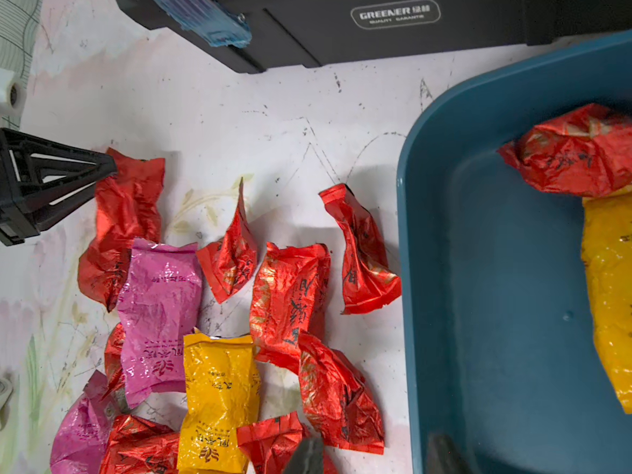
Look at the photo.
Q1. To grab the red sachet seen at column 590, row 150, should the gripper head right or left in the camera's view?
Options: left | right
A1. right

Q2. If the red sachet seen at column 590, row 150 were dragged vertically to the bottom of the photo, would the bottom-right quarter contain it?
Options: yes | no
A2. yes

